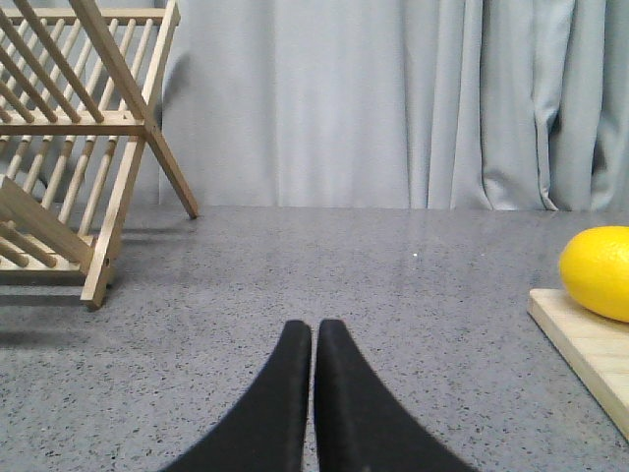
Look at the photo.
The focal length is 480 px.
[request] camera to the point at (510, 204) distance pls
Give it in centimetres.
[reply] 70.9 cm
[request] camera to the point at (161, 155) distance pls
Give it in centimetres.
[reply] 52.8 cm
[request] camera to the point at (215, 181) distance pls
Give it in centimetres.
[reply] 72.1 cm
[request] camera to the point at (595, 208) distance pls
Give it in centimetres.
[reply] 69.5 cm
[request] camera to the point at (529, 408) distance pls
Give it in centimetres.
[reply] 27.8 cm
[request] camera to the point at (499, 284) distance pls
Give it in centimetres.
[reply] 44.6 cm
